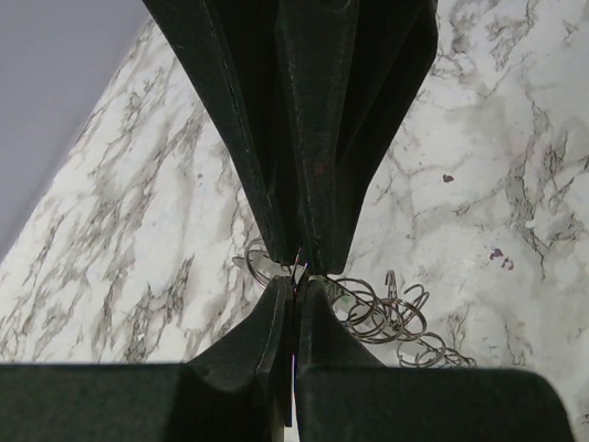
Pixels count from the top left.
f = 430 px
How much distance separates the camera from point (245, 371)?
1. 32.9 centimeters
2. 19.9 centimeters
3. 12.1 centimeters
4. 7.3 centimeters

4.

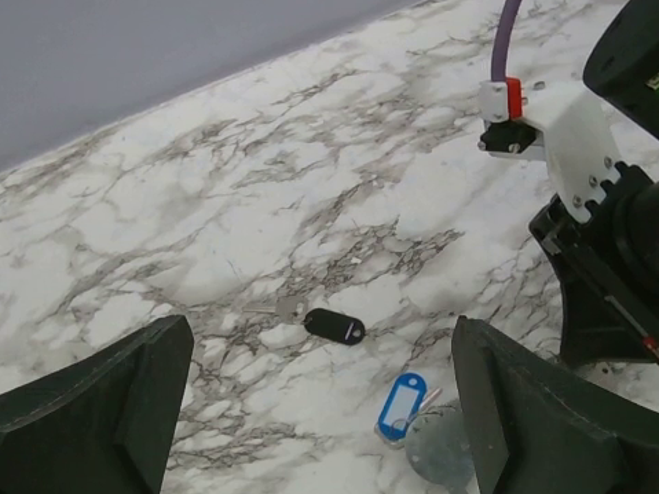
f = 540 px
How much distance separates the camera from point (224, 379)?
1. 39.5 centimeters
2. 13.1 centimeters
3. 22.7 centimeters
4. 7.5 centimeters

1.

